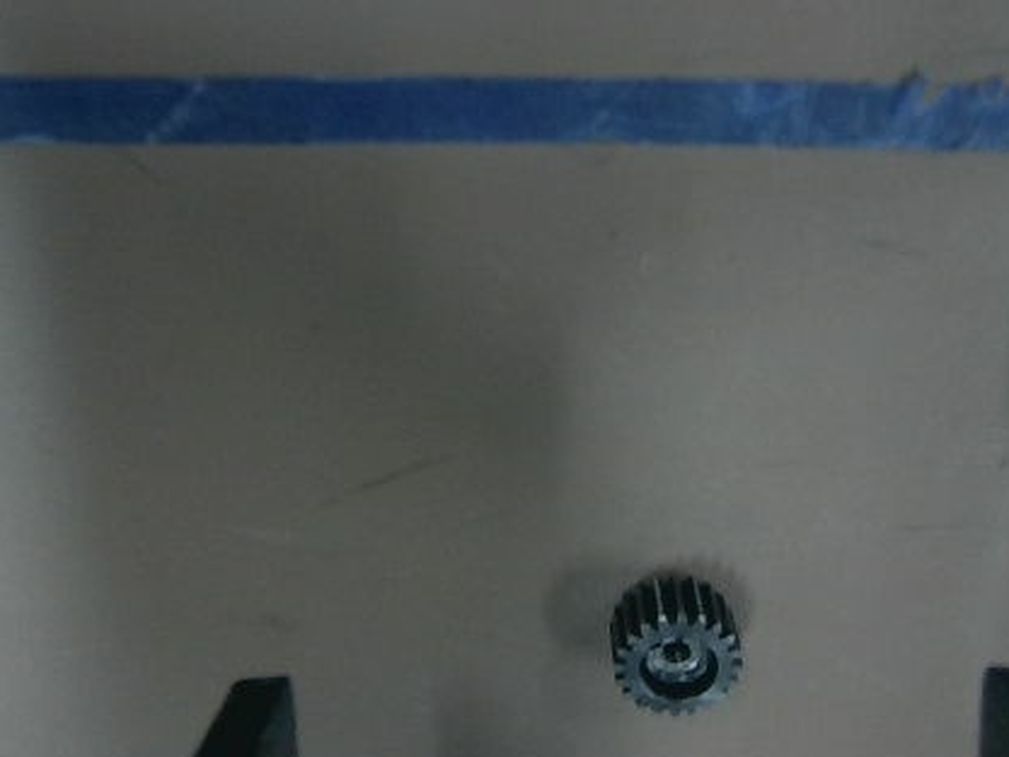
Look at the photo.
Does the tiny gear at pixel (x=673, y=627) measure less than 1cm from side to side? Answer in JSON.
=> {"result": false}
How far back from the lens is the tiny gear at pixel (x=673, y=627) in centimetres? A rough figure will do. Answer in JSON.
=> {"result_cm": 19}
